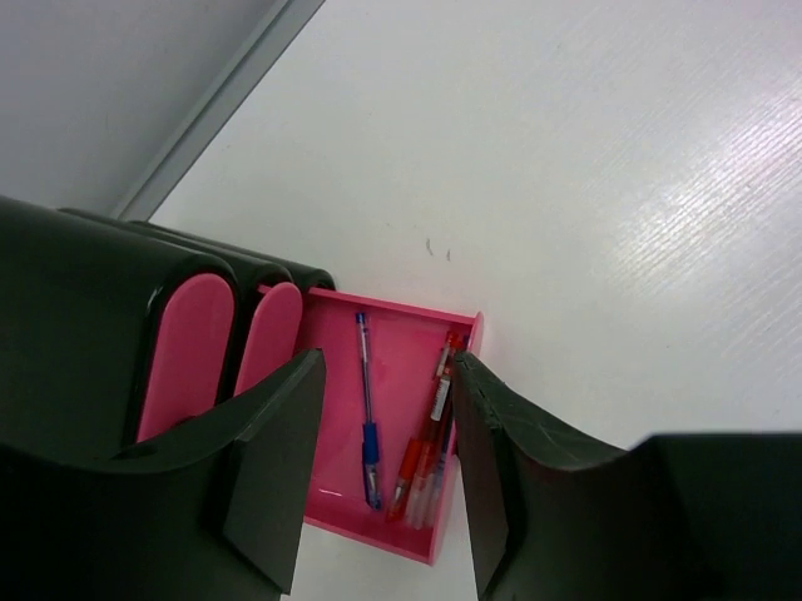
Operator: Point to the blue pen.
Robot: [366, 401]
